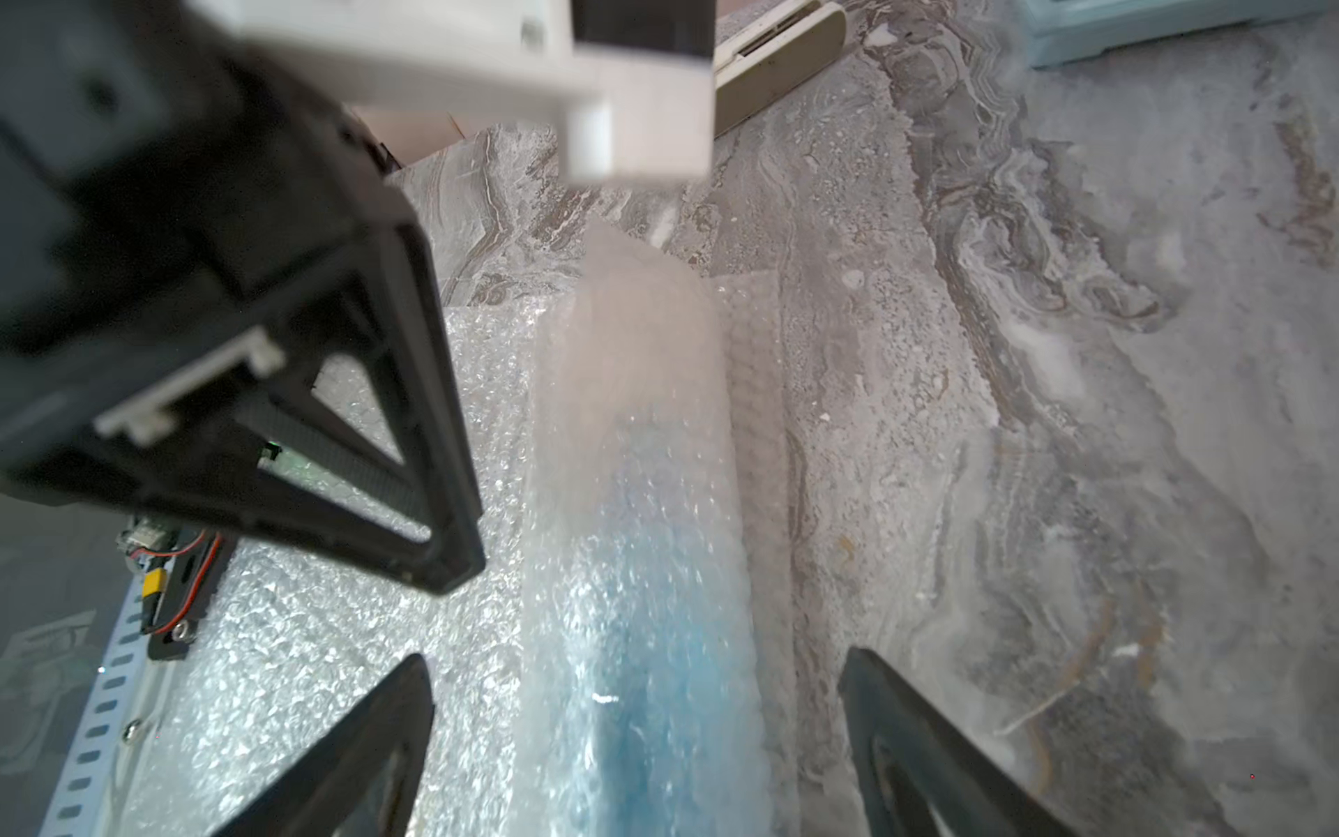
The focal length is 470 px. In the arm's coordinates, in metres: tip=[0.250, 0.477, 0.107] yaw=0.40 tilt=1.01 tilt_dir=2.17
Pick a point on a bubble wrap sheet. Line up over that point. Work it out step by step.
Bubble wrap sheet: at (309, 629)
Where the gripper would land: (722, 688)
Gap right in the picture ≈ -0.210 m
Gap up in the picture ≈ 0.024 m
Picture right, in the arm's axes = (cos(yaw), sin(yaw)) = (cos(0.40), sin(0.40)) = (0.921, 0.389)
Picture up, in the arm's axes = (-sin(yaw), cos(yaw)) = (-0.389, 0.921)
Move = gap right × picture right + gap up × picture up = -0.210 × (0.921, 0.389) + 0.024 × (-0.389, 0.921) = (-0.203, -0.060) m
Target = tip + move = (0.250, 0.477) + (-0.203, -0.060) = (0.047, 0.417) m
Distance to move = √((-0.203)² + (-0.060)²) = 0.212 m
Already lined up (within 0.02 m)? 0.212 ≥ 0.02, so no
